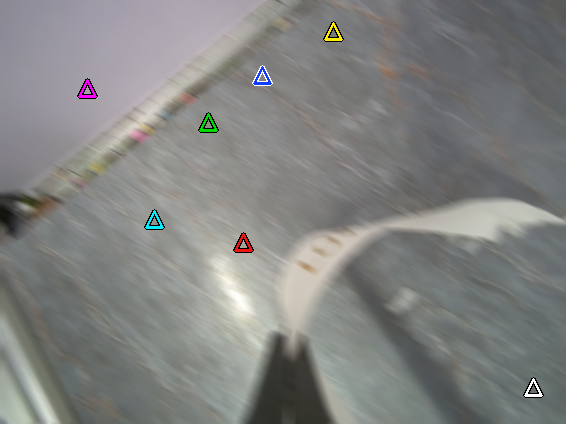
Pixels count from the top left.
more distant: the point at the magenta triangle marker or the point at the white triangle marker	the point at the magenta triangle marker
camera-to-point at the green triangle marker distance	0.15 m
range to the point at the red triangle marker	0.15 m
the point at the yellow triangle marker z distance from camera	0.14 m
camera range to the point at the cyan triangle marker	0.16 m
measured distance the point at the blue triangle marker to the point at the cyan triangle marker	0.11 m
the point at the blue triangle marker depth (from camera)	0.15 m
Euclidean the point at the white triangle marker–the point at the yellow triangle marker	0.22 m
